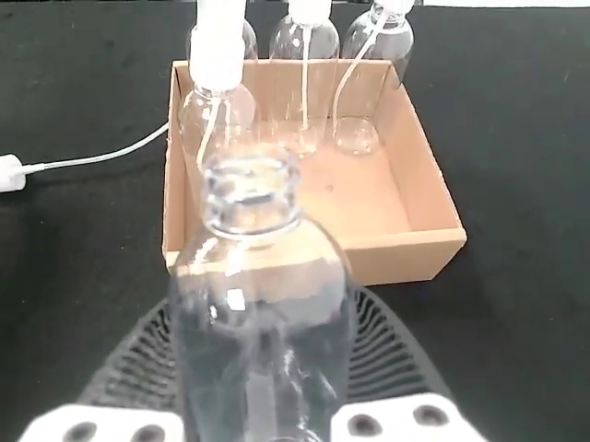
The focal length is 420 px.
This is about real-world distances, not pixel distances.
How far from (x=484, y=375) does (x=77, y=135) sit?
288 millimetres

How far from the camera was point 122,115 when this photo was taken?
0.955ft

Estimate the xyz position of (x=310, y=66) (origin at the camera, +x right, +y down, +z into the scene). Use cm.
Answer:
(1.2, -8.7, 24.3)

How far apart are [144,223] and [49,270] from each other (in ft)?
0.186

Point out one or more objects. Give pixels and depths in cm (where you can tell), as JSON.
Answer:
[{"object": "box", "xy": [406, 253], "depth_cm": 21.5}, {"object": "clear bottle", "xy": [260, 305]}]

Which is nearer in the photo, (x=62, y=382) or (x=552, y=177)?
(x=62, y=382)

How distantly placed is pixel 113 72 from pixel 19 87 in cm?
6.5

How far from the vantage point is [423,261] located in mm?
226

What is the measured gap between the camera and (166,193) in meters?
0.210

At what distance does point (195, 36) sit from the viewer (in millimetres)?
169

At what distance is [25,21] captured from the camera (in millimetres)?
332

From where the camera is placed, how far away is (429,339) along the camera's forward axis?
0.232 meters

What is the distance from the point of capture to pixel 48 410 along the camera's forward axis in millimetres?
202

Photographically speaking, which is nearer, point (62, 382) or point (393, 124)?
point (62, 382)

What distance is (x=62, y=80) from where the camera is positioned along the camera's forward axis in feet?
0.996

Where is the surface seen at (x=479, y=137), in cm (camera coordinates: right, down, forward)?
(14.1, -5.9, 31.2)

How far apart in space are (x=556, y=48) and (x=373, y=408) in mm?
414

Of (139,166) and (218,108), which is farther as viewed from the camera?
(139,166)
